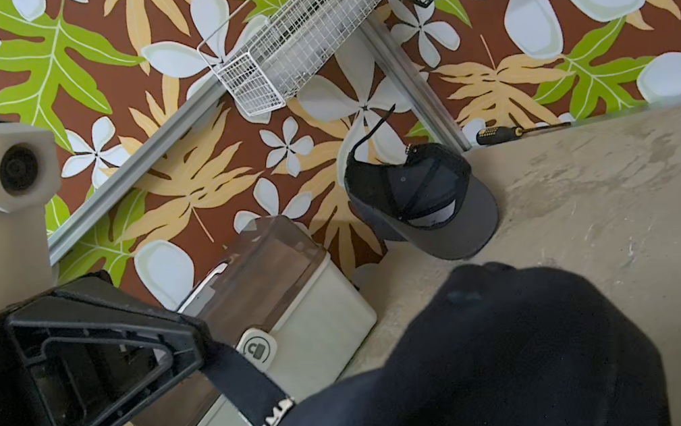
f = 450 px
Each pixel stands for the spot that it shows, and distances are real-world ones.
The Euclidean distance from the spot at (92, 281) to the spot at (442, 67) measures 0.760 meters.
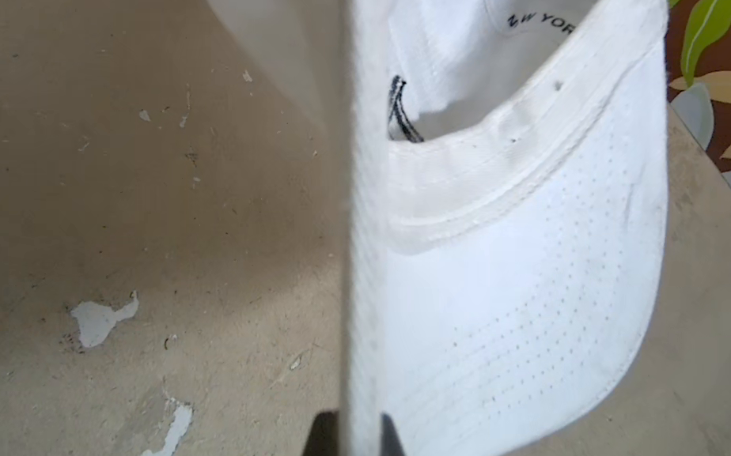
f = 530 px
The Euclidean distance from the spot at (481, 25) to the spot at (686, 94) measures 0.533 meters.
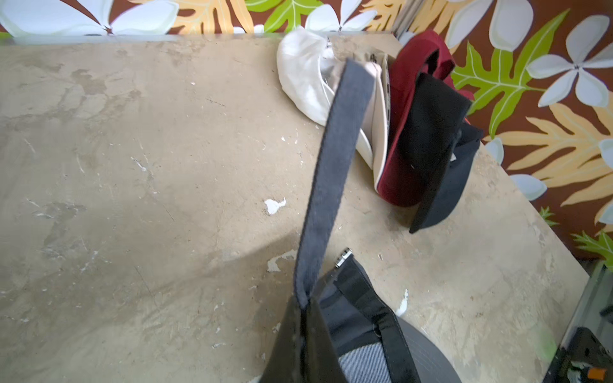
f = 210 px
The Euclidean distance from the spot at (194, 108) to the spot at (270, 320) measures 0.293 meters.
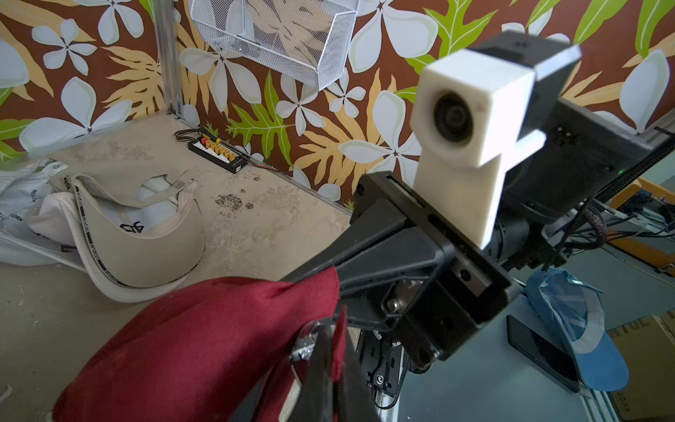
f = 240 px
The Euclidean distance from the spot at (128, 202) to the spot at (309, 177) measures 0.432 meters.
